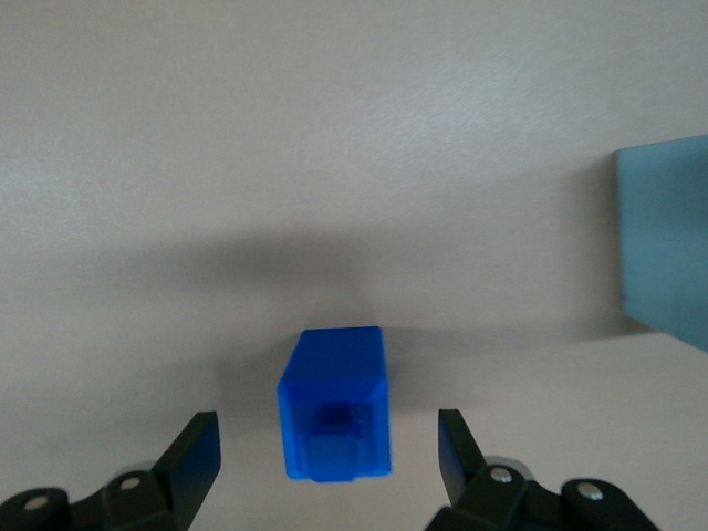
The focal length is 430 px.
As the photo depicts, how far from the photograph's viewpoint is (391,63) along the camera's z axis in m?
0.212

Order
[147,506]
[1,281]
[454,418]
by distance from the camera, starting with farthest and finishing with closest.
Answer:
[1,281] > [454,418] > [147,506]

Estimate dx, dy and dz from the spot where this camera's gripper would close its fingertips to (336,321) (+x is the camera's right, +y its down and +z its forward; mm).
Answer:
(-2, -23, 80)

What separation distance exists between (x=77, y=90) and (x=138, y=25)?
4.6cm

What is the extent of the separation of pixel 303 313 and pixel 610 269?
0.167 meters

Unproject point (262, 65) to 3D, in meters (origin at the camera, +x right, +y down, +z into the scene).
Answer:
(-0.048, -0.101, 0.213)

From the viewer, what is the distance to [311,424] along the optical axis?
0.557 feet

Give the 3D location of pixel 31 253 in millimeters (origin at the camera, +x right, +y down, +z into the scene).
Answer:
(-179, -7, 231)

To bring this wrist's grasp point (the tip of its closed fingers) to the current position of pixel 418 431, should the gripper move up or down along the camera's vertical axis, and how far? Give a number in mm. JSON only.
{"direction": "down", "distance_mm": 42}

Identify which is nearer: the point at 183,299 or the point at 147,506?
the point at 147,506

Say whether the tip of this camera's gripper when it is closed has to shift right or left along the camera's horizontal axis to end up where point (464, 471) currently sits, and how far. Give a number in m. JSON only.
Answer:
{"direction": "right", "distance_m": 0.036}

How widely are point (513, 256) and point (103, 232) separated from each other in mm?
221

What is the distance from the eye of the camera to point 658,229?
0.195 meters

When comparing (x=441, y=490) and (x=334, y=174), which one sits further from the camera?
(x=441, y=490)

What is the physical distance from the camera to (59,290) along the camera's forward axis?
23.4 centimetres

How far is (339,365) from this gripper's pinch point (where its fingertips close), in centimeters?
3.1

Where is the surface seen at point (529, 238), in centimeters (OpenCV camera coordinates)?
(9.0, -1.5, 22.6)

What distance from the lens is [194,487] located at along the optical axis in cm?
12.1

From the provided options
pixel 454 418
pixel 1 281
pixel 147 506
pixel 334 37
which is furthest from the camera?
pixel 1 281

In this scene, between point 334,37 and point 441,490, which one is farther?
point 441,490

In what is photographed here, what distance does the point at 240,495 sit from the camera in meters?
0.253

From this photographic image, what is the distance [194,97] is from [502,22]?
15.9 centimetres

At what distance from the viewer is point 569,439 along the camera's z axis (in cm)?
24.5

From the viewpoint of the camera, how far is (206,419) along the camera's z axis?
13.7cm

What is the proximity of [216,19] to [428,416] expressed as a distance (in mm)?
239

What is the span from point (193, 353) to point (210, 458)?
11.4 centimetres

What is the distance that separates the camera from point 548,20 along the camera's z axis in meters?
0.208
